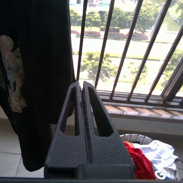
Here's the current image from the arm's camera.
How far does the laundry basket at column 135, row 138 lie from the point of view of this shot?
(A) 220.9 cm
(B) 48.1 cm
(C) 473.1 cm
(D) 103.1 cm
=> (D) 103.1 cm
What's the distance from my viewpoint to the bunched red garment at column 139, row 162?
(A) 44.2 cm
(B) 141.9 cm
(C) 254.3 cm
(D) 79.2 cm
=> (D) 79.2 cm
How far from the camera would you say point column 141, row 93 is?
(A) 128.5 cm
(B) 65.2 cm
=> (A) 128.5 cm
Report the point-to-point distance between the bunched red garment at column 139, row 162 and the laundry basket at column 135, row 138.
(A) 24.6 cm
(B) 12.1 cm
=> (A) 24.6 cm
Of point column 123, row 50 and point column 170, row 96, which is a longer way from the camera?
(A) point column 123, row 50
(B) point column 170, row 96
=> (B) point column 170, row 96
